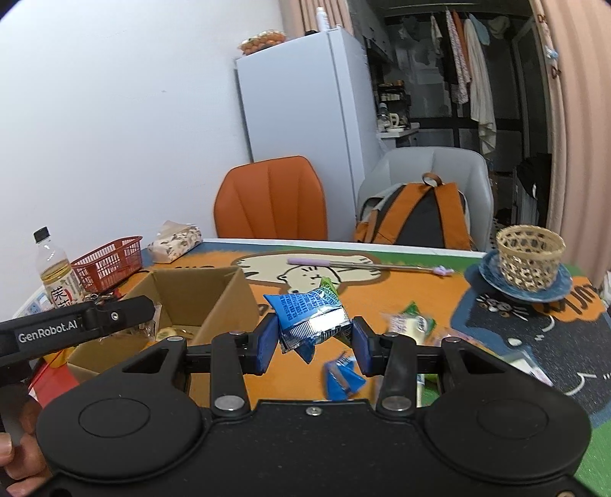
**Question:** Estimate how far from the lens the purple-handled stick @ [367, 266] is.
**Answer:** 0.496 metres

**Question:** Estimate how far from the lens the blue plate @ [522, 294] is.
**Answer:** 0.301 metres

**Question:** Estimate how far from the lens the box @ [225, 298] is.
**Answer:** 0.290 metres

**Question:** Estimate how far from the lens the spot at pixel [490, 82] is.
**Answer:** 2.176 metres

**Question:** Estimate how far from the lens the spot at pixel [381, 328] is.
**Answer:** 0.350 metres

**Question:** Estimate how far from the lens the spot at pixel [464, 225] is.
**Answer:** 0.676 metres

